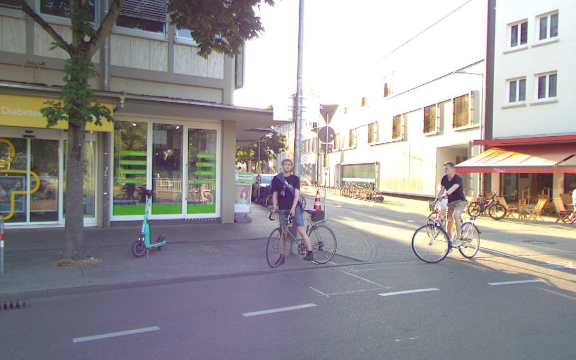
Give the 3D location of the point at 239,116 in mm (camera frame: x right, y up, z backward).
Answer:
(-1418, 1763, -13519)

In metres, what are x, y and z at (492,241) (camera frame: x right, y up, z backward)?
(5.03, -1.45, -11.93)

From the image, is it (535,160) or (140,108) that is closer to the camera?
(140,108)

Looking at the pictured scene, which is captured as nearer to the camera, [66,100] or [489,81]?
[66,100]

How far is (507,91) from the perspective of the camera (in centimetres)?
2554

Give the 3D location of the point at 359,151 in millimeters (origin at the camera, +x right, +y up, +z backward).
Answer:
(7101, 2767, -47550)

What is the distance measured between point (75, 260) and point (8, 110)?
4045 mm

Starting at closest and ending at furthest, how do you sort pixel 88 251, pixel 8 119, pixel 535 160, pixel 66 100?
pixel 66 100, pixel 88 251, pixel 8 119, pixel 535 160

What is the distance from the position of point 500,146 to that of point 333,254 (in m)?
19.6

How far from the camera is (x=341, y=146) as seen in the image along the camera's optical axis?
53.9 meters

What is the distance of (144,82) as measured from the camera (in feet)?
42.2

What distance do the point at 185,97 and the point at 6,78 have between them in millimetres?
4569

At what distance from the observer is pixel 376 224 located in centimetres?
1597

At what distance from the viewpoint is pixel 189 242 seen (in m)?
10.4

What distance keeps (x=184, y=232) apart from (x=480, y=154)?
714 inches

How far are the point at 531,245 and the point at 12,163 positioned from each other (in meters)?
14.1

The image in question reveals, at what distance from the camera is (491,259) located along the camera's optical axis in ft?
30.2

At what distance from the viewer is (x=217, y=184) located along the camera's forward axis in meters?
14.1

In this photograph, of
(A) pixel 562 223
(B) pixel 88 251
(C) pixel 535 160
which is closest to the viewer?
(B) pixel 88 251

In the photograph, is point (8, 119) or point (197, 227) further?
point (197, 227)

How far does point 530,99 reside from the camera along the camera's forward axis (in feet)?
80.5

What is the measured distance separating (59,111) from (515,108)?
77.9ft

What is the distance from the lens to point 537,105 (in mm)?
24202
